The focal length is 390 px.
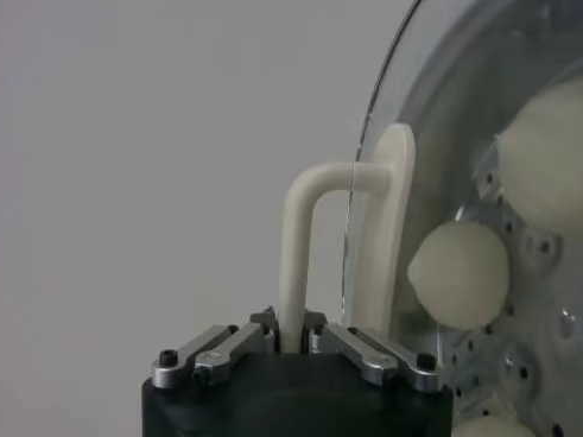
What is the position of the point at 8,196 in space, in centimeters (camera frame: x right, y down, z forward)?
(-39.6, -3.1, 52.2)

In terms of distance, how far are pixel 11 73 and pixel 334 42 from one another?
0.430 m

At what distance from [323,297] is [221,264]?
0.154 meters

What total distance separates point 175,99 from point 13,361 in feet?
1.496

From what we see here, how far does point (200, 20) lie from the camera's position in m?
0.494

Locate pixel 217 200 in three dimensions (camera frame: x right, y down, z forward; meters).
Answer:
(-0.100, -0.025, 0.524)

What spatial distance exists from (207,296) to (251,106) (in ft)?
0.881

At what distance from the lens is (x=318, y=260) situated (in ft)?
1.833

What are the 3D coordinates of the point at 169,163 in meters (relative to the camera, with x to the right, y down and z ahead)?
(-0.165, -0.074, 0.517)

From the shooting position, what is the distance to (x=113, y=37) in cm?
49.0

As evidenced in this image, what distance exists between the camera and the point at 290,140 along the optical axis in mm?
515

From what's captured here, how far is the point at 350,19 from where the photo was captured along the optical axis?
496mm

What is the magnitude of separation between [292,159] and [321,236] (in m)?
0.116

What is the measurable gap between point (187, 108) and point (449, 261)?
1.260 feet

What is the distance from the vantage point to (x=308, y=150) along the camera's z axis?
0.517 metres

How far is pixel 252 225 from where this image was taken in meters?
0.535

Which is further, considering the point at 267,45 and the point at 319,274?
the point at 319,274

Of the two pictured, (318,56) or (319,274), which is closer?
(318,56)

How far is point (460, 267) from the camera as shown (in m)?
0.272

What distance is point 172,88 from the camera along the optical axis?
19.92 inches
